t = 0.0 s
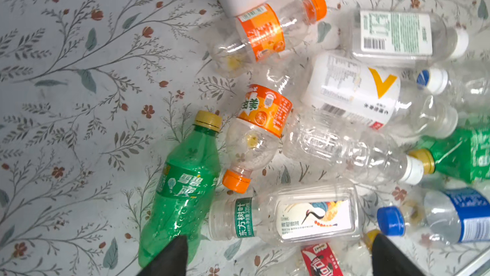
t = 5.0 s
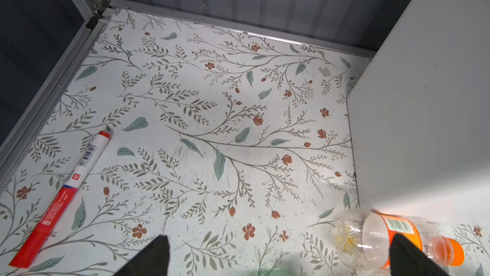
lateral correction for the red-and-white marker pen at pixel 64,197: 24cm to the left
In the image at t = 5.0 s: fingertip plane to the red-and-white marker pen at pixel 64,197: 13cm
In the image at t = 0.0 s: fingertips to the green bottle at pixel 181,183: 17cm
